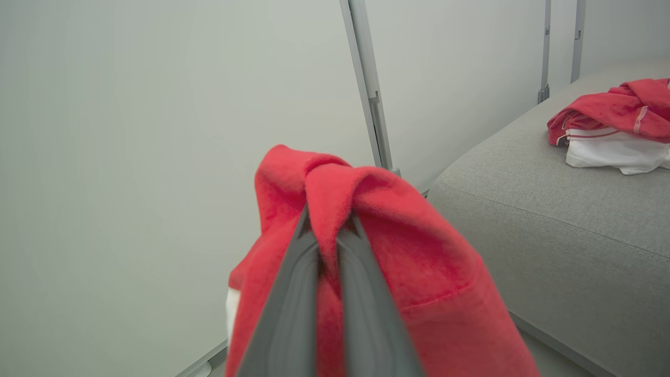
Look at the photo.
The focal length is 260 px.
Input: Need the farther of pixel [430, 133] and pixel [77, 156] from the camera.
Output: pixel [430, 133]
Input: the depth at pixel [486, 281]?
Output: about 9.0 centimetres
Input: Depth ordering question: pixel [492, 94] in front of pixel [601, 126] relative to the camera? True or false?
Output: false
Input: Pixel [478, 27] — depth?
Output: about 89.9 centimetres
